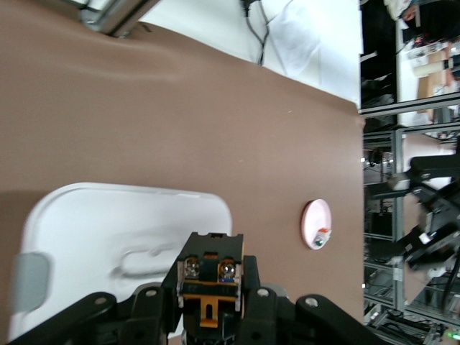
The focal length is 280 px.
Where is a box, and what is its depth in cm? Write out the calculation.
Position in the image: (108, 238)
Edge pixels: (14, 271), (219, 198)
Apparent size = √((219 − 14)² + (271 − 198)²) = 218 px
True size ≈ 30.5 cm
Distance = focal length × true size / apparent size = 280 × 30.5 / 218 = 39.2 cm
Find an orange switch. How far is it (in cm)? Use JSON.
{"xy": [209, 287], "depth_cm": 12.3}
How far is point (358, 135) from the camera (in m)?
1.29
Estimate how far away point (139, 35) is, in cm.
56.8
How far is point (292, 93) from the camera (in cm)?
93.3
